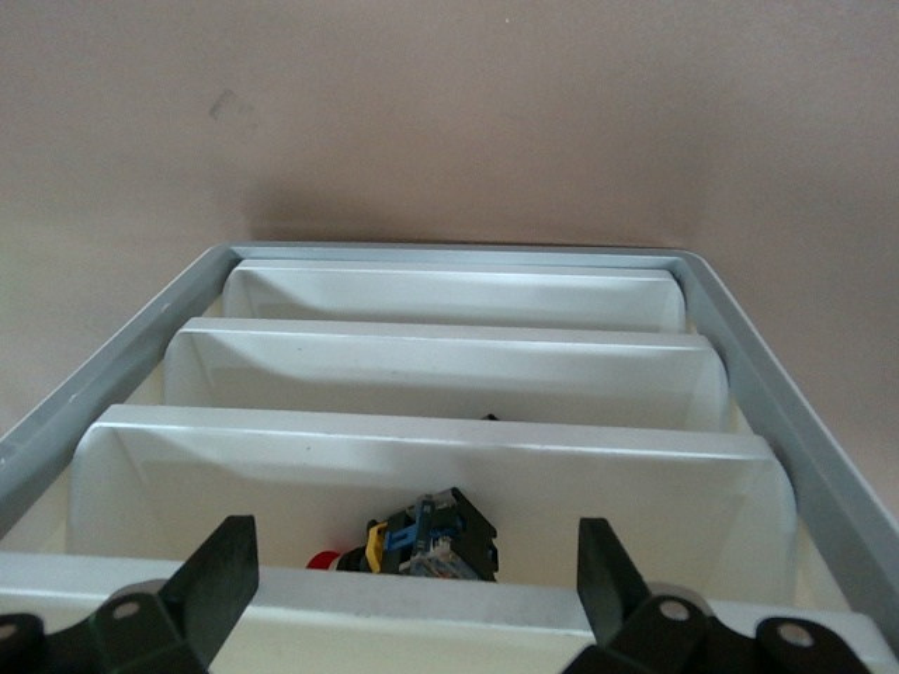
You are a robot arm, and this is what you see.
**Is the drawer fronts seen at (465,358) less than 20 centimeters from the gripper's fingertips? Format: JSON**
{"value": true}

